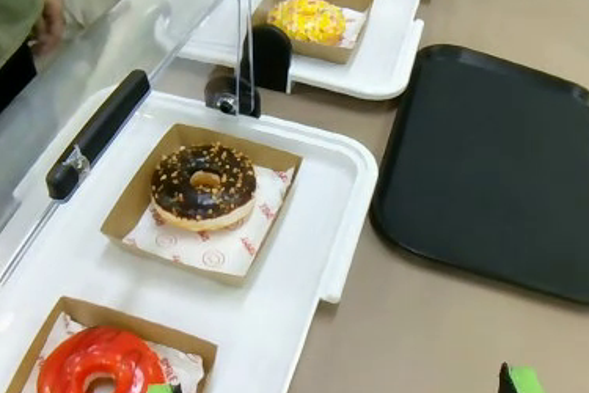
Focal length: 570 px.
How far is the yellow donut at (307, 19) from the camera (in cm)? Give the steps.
Actual size ≈ 9.2 cm
Edge pixels: (269, 14), (344, 25)
Size in the image = √((344 − 269)² + (25 − 14)²) = 76 px
Depth = focal length × actual size / size in the image = 570 × 9.2 / 76 = 69.0 cm
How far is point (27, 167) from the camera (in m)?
0.283
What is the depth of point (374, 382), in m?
0.417
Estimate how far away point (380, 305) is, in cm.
46.1
